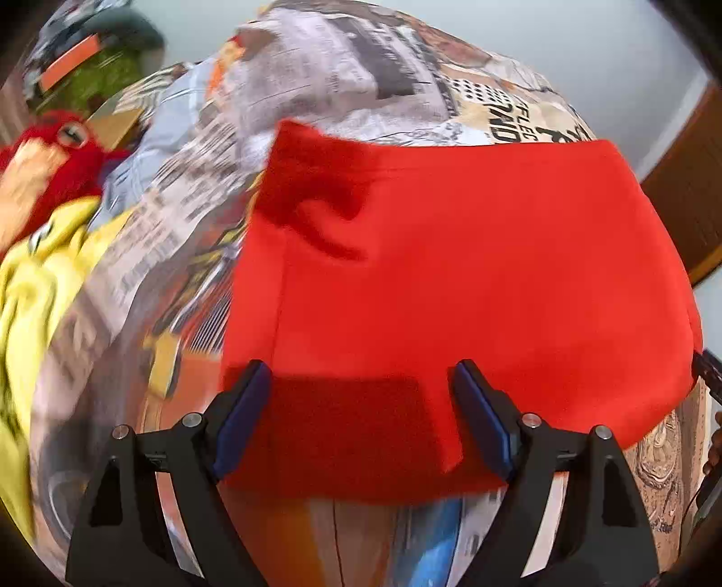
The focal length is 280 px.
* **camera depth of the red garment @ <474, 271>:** 139 millimetres
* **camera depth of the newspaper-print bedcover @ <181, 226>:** 191 millimetres
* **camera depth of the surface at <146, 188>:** 187 millimetres
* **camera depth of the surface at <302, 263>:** 147 millimetres
